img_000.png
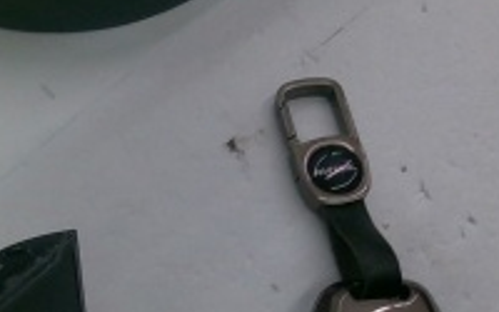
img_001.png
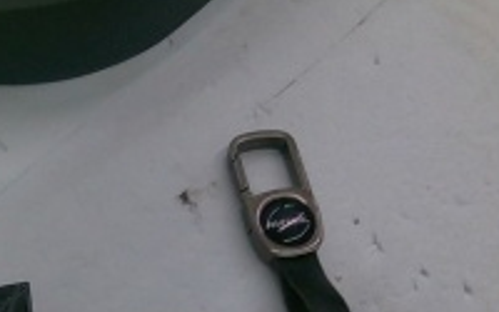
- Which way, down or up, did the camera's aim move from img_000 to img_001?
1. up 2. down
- 1.
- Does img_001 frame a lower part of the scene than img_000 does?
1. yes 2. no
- 2.
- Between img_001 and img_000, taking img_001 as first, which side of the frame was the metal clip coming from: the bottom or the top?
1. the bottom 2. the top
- 1.
